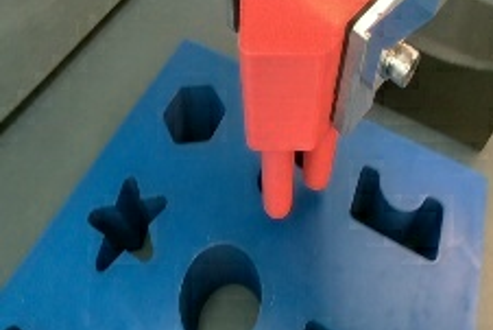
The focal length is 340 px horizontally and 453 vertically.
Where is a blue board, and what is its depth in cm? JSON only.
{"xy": [376, 274], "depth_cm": 18.2}
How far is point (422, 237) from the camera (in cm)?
21.8
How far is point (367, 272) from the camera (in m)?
0.182
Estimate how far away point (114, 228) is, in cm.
21.6
